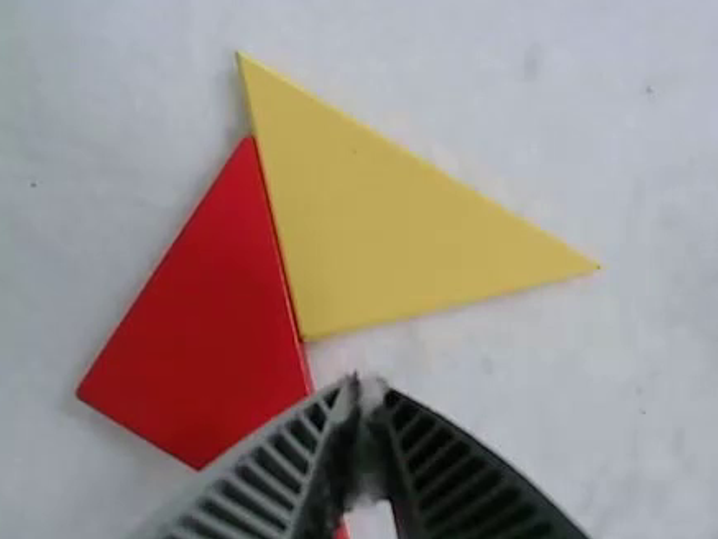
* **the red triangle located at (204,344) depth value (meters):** 0.160
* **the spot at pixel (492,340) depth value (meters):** 0.158
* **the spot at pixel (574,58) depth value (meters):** 0.160
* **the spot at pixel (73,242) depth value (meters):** 0.165
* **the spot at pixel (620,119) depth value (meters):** 0.159
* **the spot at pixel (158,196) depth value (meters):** 0.164
